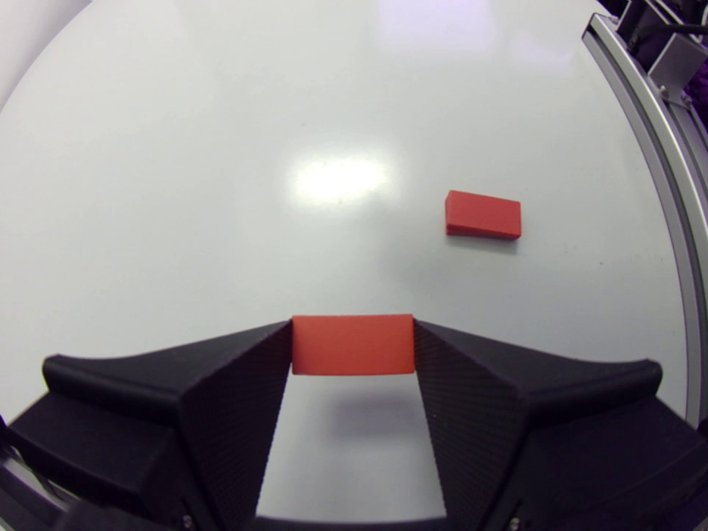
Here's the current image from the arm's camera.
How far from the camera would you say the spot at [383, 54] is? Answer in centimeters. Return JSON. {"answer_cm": 21.8}
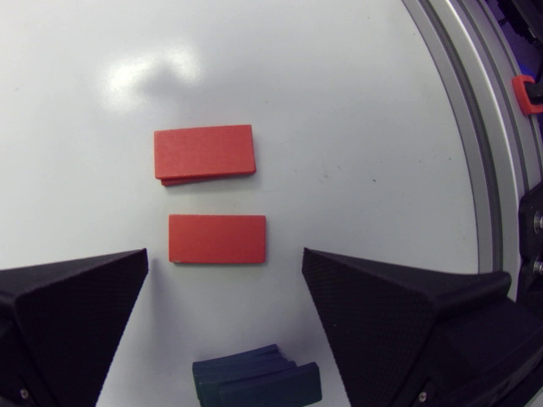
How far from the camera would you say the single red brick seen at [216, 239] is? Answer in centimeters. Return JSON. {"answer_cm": 11.6}
